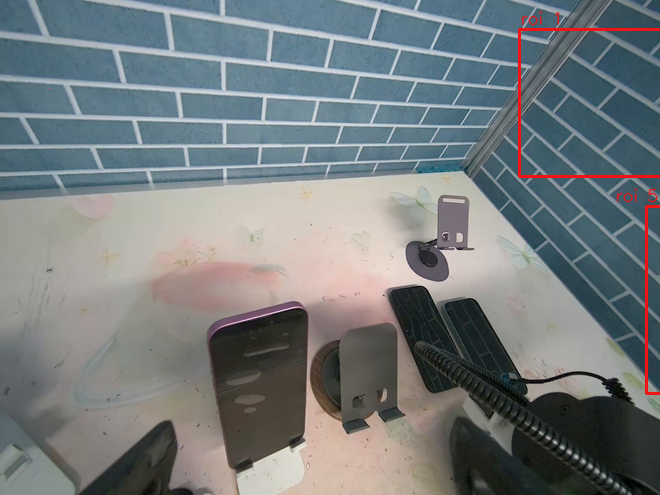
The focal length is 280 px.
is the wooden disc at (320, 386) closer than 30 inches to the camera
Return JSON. {"answer": true}
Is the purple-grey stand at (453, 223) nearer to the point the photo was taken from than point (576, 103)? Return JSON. {"answer": true}
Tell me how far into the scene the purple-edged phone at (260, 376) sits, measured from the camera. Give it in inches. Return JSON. {"answer_in": 7.7}
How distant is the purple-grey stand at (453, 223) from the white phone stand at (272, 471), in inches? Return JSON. {"answer_in": 15.7}
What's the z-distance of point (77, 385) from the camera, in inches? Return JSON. {"answer_in": 10.2}
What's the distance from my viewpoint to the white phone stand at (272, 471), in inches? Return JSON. {"answer_in": 10.3}
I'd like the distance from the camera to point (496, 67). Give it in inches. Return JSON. {"answer_in": 22.2}
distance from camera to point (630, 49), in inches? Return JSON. {"answer_in": 20.0}
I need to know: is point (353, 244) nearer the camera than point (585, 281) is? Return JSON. {"answer": true}
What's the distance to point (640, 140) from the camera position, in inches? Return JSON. {"answer_in": 20.1}
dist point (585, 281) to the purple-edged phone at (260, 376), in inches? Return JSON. {"answer_in": 27.5}
